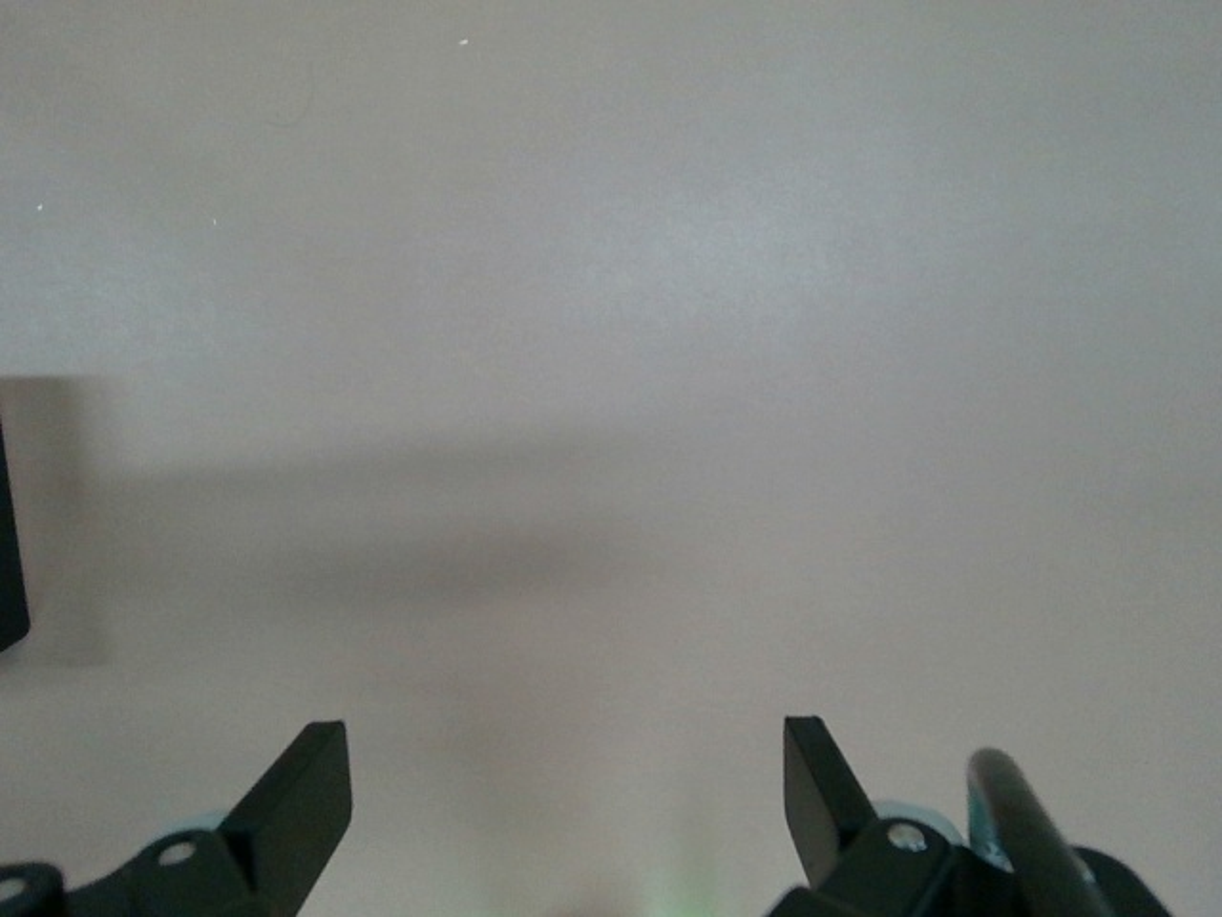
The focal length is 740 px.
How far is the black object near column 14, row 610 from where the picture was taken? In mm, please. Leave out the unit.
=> 624
